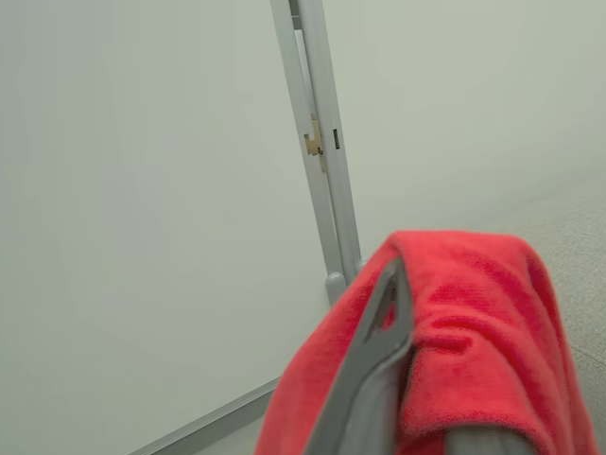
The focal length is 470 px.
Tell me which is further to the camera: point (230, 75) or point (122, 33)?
point (230, 75)

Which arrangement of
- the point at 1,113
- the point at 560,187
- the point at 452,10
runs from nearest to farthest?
1. the point at 1,113
2. the point at 452,10
3. the point at 560,187

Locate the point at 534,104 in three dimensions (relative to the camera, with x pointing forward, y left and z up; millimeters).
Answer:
(1011, -537, 292)

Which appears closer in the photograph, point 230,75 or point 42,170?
point 42,170

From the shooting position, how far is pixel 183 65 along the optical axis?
697 mm

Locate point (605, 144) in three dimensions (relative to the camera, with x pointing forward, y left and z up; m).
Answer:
(1.169, -0.844, 0.240)

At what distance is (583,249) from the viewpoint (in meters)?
0.52

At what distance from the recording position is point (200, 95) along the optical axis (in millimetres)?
715

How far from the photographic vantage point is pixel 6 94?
0.62 metres

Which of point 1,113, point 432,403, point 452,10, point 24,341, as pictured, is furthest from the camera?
point 452,10

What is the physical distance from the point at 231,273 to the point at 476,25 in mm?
669

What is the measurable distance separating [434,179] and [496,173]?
7.35 inches

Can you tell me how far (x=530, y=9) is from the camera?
0.94 metres

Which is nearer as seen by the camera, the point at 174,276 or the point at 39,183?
the point at 39,183

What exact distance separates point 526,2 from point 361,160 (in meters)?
0.52

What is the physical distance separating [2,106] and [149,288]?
11.50 inches

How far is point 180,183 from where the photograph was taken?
28.78 inches

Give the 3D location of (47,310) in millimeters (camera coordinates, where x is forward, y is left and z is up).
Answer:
(691, 335, -113)

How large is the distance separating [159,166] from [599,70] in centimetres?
107.6

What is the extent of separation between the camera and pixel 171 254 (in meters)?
0.75

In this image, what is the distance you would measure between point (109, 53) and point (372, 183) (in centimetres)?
45.5

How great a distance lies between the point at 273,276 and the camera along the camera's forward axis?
0.83 m

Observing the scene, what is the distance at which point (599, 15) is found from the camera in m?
1.03
